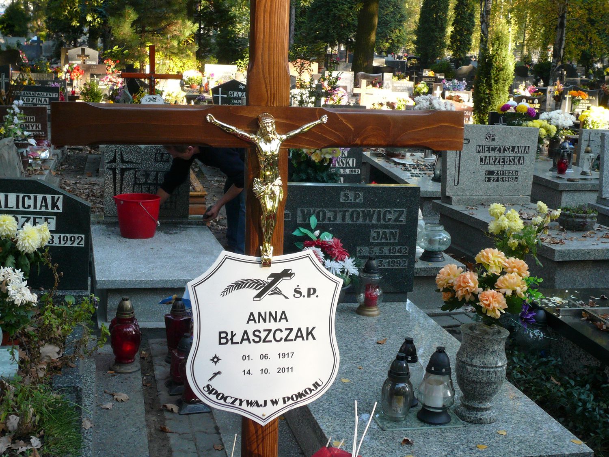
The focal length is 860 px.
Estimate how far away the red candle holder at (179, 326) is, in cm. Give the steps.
Opposite edges: (176, 297), (167, 362)
Physical size ≈ 32.5 cm
Apparent size = √((176 - 167)² + (362 - 297)²) = 66 px
Depth = focal length · physical size / apparent size = 860 · 32.5 / 66 = 423.5 cm
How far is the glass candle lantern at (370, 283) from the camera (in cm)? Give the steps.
Opposite edges: (373, 257), (367, 316)
Physical size ≈ 30.5 cm
Apparent size = √((373 - 367)² + (316 - 257)²) = 59 px
Depth = focal length · physical size / apparent size = 860 · 30.5 / 59 = 444.6 cm
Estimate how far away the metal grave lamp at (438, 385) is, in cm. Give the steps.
Opposite edges: (438, 346), (435, 424)
Physical size ≈ 25.0 cm
Apparent size = √((438 - 435)² + (424 - 346)²) = 78 px
Depth = focal length · physical size / apparent size = 860 · 25.0 / 78 = 275.6 cm
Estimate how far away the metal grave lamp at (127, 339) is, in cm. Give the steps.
Opposite edges: (124, 297), (126, 372)
Physical size ≈ 35.6 cm
Apparent size = √((126 - 124)² + (372 - 297)²) = 75 px
Depth = focal length · physical size / apparent size = 860 · 35.6 / 75 = 408.2 cm
